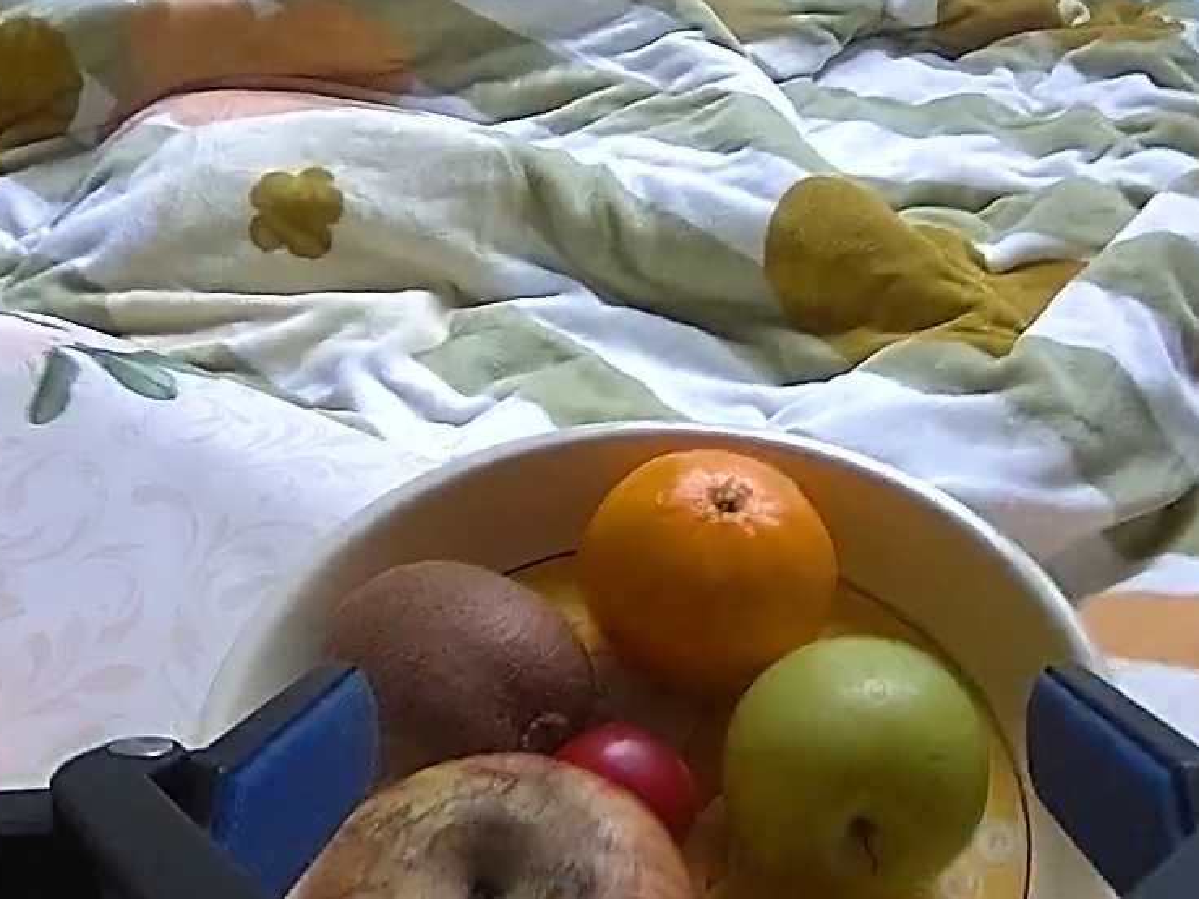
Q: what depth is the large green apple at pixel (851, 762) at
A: 21.7 centimetres
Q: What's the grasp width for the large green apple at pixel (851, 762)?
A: 5.1 centimetres
